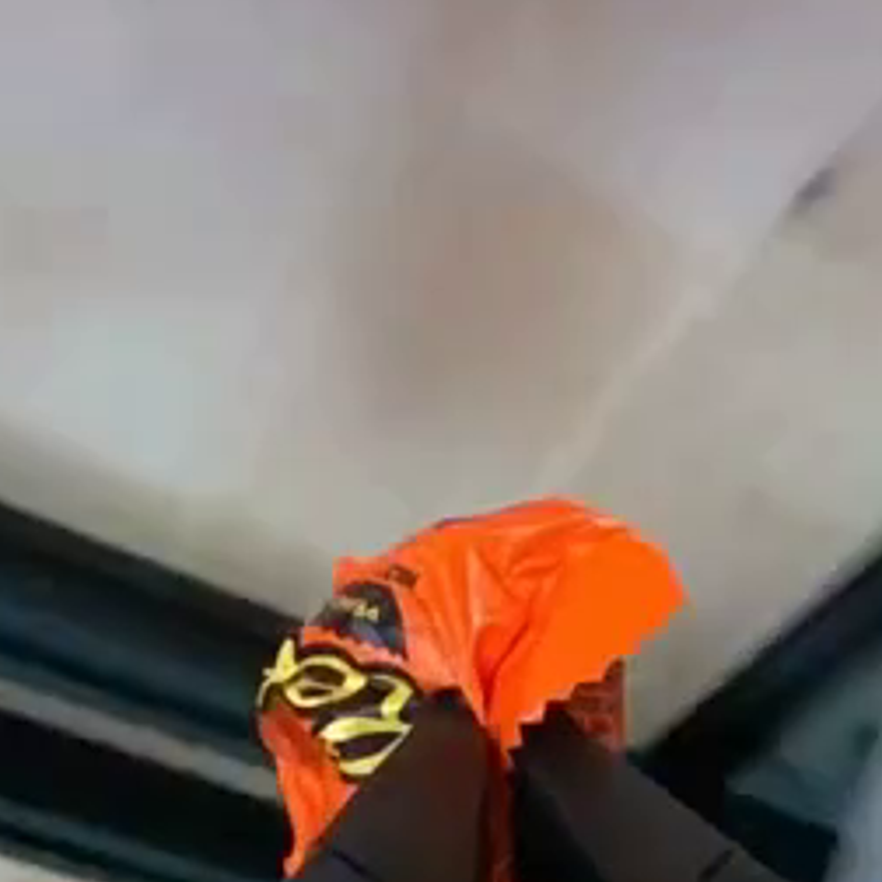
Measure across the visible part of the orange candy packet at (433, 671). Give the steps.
Actual size ≈ 4.4 cm
Edge pixels: (264, 737), (672, 580)
Apparent size = sqrt((672 - 264)^2 + (737 - 580)^2) = 437 px
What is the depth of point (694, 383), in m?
0.16
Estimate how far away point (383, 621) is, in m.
0.11
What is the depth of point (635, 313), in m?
0.15
